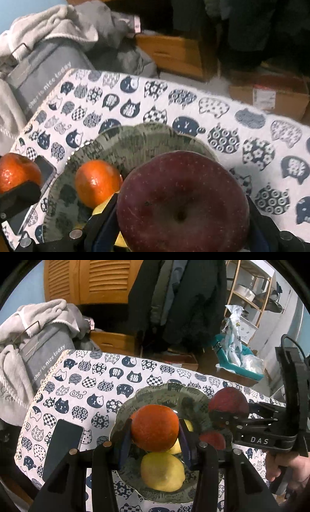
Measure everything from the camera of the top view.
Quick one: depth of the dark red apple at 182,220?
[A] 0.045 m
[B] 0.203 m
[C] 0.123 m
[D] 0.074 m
D
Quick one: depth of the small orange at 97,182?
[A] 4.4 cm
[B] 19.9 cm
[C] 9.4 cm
B
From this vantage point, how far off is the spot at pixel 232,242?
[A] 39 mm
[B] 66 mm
B
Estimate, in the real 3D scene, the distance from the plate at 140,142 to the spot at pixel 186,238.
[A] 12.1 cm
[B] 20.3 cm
B
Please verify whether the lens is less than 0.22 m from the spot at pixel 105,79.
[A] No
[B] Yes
A
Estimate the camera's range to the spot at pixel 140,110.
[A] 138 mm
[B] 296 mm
B
